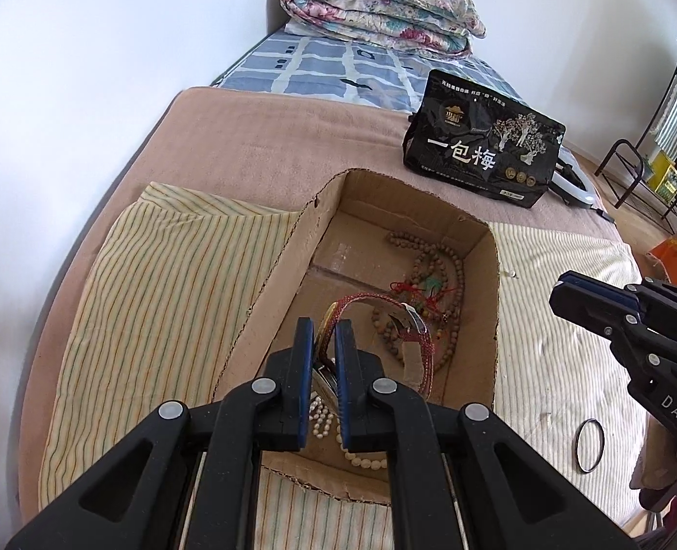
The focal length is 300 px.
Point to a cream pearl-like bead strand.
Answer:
[366, 463]

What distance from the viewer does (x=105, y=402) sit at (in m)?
0.18

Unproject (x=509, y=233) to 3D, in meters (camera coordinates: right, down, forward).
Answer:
(0.240, -0.053, 0.369)

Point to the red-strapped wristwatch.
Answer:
(401,329)

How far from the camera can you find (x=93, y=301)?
0.22m

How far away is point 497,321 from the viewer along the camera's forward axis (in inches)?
8.62

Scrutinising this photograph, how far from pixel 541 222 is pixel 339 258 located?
36.4 cm

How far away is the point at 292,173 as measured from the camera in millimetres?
359

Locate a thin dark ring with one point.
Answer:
(589, 446)

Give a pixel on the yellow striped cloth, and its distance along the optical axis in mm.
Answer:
(165, 295), 239 mm

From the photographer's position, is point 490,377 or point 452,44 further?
point 452,44

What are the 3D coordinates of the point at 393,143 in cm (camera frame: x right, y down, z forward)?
(8.9, -20.7, 43.9)

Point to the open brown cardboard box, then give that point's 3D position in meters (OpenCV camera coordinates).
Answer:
(272, 276), at (-0.046, 0.001, 0.206)

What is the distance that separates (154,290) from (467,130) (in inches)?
16.63

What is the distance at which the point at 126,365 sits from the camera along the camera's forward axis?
0.20 metres

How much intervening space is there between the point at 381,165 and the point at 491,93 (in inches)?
7.63

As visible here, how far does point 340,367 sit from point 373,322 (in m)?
0.17

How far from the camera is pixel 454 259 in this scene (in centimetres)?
31.3

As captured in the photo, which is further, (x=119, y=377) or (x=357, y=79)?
(x=357, y=79)

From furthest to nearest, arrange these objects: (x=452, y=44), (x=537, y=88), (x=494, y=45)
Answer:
1. (x=537, y=88)
2. (x=494, y=45)
3. (x=452, y=44)

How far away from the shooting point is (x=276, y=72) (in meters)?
0.58

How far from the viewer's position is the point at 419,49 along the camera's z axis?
0.84m
